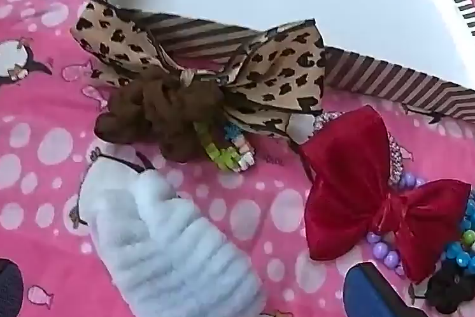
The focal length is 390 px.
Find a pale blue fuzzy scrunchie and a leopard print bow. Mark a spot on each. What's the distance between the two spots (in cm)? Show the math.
Pale blue fuzzy scrunchie: pixel (181, 273), depth ≈ 14.8 cm
Leopard print bow: pixel (279, 73), depth ≈ 19.8 cm
Offset in the image plane ≈ 10.3 cm
Depth offset = 19.8 - 14.8 = 5.0 cm
Straight-line distance = √(offset in the image plane² + depth offset²) = √(10.3² + 5.0²) = 11.4 cm
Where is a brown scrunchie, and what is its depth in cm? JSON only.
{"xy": [162, 119], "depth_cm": 18.4}
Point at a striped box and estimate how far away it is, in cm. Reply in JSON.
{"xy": [411, 81], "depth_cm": 23.0}
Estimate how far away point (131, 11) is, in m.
0.213
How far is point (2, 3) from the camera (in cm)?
25.8
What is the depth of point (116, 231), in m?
0.154
